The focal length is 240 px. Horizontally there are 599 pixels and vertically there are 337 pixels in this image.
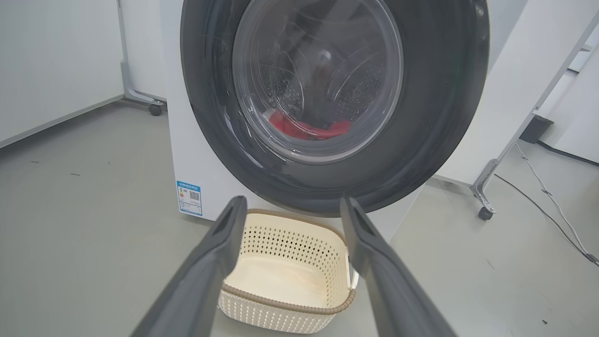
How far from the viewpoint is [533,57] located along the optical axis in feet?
2.800

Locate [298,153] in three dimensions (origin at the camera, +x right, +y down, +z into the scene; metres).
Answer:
(-0.002, -0.032, 0.513)

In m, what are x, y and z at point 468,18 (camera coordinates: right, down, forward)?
(0.229, -0.204, 0.319)

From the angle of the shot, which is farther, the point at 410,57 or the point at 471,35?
the point at 410,57

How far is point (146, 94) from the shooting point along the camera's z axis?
1.197m

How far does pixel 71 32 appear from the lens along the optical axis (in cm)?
82.8

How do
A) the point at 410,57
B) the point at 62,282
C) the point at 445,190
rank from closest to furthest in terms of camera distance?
1. the point at 410,57
2. the point at 62,282
3. the point at 445,190

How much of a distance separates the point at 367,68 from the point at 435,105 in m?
0.137

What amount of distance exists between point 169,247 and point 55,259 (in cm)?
24.1

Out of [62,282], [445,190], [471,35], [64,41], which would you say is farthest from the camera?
[445,190]

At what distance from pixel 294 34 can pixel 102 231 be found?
66.9 centimetres

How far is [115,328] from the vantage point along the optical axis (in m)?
0.414

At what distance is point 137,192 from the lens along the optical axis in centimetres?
72.9

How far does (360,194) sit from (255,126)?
257 millimetres

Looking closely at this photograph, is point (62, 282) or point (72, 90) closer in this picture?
point (62, 282)

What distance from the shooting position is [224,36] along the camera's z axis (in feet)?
1.416

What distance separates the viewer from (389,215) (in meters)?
0.567

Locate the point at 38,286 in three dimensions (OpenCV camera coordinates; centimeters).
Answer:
(-54.4, 24.4, 43.7)

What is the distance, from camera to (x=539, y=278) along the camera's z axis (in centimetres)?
80.3

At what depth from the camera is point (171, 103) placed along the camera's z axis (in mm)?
505

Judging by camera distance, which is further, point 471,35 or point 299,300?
point 299,300

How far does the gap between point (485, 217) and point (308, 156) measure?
1.033 meters

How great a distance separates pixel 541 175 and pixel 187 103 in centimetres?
249.9
